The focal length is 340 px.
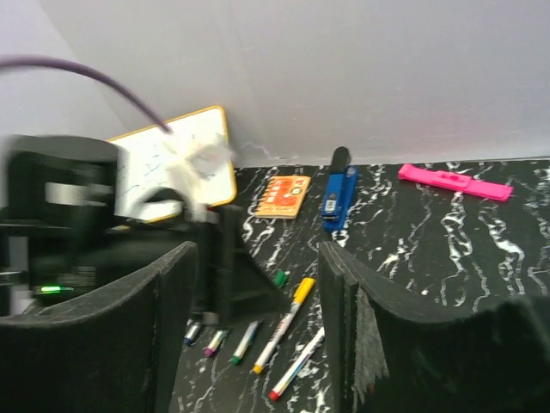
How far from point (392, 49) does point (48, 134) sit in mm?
681

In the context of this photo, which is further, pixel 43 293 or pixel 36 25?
pixel 36 25

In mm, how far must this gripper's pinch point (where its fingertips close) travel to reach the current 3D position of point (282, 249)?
393

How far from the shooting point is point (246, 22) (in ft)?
1.828

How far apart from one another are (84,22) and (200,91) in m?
0.266

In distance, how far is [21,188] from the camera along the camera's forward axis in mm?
197

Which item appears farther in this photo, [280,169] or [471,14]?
[280,169]

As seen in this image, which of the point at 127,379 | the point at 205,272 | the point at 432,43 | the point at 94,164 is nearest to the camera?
the point at 127,379

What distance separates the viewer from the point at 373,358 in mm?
72

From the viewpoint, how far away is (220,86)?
2.174ft

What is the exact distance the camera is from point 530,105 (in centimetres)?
48.0

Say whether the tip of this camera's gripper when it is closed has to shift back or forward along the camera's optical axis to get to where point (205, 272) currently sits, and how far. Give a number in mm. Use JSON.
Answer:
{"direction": "forward", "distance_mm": 108}

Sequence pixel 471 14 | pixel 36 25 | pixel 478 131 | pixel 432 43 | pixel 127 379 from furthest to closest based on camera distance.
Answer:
pixel 36 25 > pixel 478 131 > pixel 432 43 > pixel 471 14 > pixel 127 379

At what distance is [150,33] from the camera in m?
0.636

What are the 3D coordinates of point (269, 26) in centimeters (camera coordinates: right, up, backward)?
(-1.0, 29.8, -54.6)

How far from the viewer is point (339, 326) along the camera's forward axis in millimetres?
104

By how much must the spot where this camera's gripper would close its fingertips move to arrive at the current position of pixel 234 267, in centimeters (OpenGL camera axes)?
(-2.5, -2.9, -11.9)

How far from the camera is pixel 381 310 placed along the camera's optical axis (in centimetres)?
7.1

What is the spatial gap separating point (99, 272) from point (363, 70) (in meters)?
0.483

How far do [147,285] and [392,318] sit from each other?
63mm

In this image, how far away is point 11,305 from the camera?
0.662ft

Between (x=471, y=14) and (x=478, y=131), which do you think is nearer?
(x=471, y=14)

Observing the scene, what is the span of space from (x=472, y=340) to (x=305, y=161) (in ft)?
2.177

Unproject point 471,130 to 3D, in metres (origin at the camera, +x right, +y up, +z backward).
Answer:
(0.312, 0.126, -0.534)

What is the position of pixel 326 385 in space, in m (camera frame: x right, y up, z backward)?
(0.057, -0.193, -0.370)

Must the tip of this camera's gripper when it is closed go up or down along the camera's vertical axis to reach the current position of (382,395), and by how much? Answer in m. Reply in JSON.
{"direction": "down", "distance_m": 0.023}

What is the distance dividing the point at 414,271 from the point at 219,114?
0.469m
